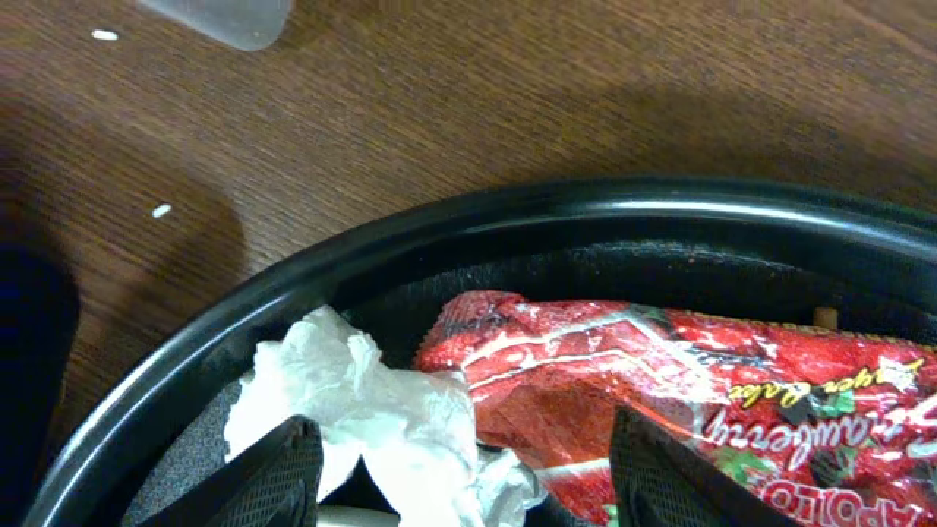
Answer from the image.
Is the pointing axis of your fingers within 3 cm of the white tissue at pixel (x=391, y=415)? yes
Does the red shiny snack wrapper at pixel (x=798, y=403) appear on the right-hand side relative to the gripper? yes
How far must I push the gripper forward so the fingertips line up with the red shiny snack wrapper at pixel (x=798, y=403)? 1.1 cm from the fingertips.
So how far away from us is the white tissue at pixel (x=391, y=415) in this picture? About 10.3 cm from the camera.
